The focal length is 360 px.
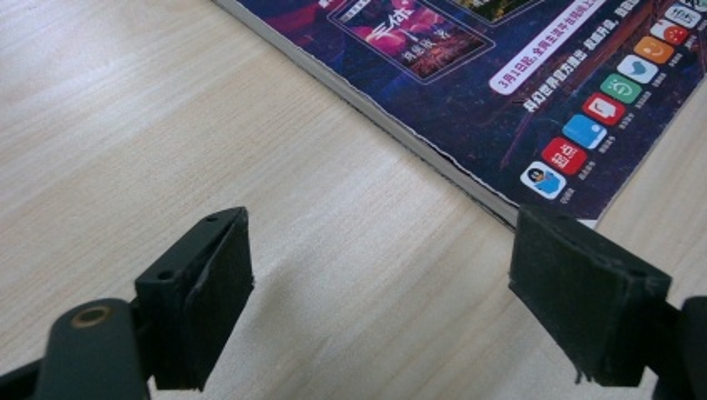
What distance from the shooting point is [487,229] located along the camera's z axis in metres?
0.12

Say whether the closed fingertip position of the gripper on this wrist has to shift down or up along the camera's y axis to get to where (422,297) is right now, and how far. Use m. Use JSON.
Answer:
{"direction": "down", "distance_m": 0.023}

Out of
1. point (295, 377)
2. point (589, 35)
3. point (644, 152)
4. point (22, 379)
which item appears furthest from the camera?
point (589, 35)

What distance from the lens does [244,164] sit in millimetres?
136

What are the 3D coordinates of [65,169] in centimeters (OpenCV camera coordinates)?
(-10.8, -1.2, 13.5)

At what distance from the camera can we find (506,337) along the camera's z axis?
10.9 centimetres

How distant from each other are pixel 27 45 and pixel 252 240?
0.484ft

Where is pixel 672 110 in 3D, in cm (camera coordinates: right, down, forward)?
(12.1, -3.4, 13.6)

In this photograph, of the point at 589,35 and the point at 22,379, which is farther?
the point at 589,35

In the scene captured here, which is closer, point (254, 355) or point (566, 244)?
point (566, 244)

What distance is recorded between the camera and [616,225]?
125mm

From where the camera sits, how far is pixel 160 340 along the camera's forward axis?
62 mm

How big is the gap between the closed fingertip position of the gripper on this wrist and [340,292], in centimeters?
2.6

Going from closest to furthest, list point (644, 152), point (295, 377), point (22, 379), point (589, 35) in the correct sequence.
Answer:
point (22, 379) → point (295, 377) → point (644, 152) → point (589, 35)

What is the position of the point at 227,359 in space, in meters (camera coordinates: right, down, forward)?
(-0.037, 0.047, 0.106)

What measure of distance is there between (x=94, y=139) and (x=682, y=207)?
0.725 ft

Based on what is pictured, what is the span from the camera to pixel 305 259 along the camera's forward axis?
0.393ft

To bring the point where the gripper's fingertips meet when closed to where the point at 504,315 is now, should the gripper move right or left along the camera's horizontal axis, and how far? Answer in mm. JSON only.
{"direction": "right", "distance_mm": 37}

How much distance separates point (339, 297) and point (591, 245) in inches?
2.81

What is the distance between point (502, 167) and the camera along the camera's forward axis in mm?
125

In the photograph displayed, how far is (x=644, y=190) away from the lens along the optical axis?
13.1 centimetres

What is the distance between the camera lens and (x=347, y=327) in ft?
0.36

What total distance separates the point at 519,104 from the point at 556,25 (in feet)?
0.17

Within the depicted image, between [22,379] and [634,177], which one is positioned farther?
[634,177]

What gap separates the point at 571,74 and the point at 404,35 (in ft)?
0.23

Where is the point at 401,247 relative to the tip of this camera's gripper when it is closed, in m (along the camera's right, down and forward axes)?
(0.006, 0.008, 0.008)

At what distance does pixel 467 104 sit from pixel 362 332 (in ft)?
0.30
